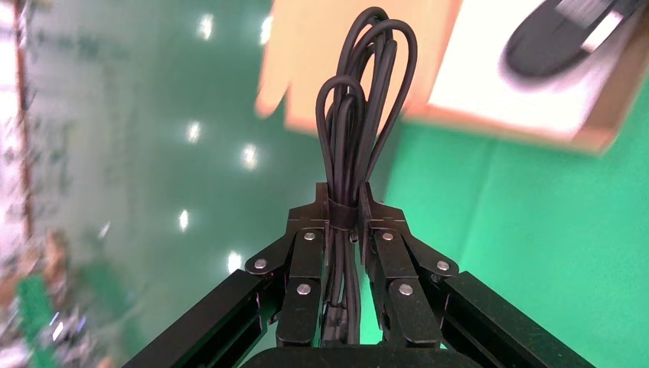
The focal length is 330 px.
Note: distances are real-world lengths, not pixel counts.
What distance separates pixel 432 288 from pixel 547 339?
34mm

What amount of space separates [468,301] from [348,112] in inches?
3.48

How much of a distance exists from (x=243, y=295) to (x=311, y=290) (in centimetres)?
1.9

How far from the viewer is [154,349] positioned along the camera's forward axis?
0.254 feet

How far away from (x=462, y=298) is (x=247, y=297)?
0.062 metres

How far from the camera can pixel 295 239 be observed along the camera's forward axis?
4.87 inches

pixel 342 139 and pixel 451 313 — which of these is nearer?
pixel 451 313

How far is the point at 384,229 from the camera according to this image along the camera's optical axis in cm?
12.7

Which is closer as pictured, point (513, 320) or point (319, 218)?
point (513, 320)

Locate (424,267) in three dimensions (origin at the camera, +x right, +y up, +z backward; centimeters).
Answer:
(3.2, -2.6, -10.8)

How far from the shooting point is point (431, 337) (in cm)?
7.9

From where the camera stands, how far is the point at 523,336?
0.082 m

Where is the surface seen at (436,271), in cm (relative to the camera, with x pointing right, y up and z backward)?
(3.6, -2.6, -10.6)

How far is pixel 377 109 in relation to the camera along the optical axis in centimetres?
14.4

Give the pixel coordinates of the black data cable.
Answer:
(360,115)

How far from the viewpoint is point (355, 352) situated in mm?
70

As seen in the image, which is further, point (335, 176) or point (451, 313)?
point (335, 176)

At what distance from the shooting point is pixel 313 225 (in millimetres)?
132
